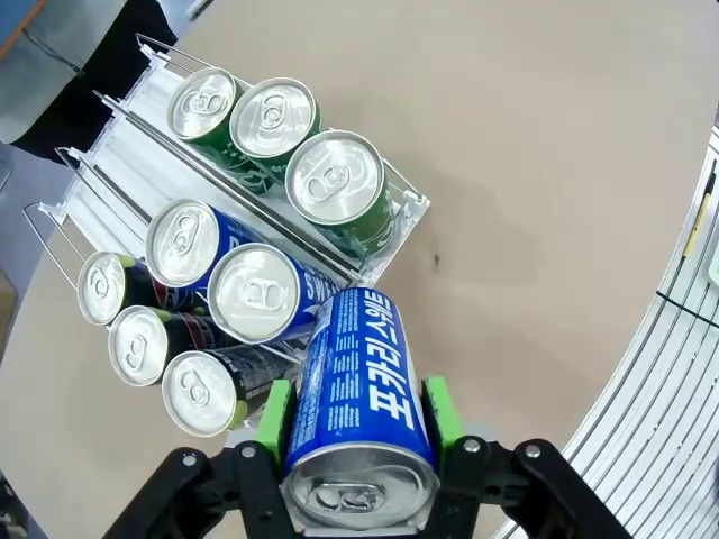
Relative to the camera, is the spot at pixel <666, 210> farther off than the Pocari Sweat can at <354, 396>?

yes

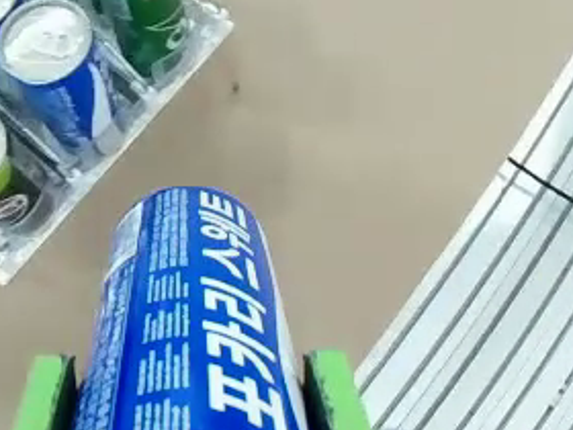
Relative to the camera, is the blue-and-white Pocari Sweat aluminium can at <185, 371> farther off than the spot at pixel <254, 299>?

no

